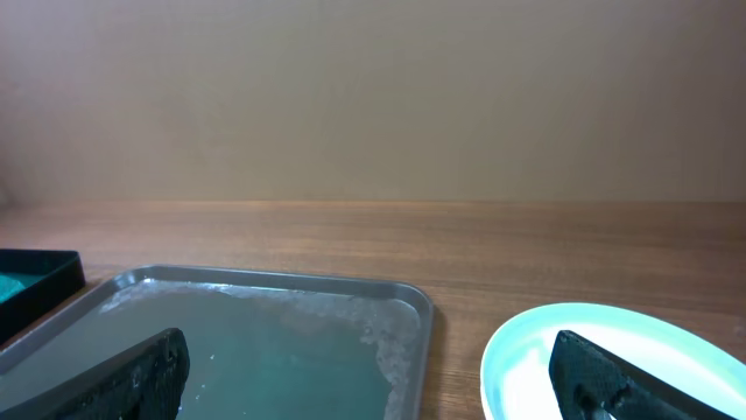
[request] lateral/vertical alignment correction for the plate located at (648, 347)
[inches] Tell me briefly.
[reply] Just 8.8 inches right and 6.1 inches down.
[request] Q: how far are the fingertips from the large tray located at (258, 338) (inches)? Tell me briefly.
[reply] The gap is 12.1 inches.
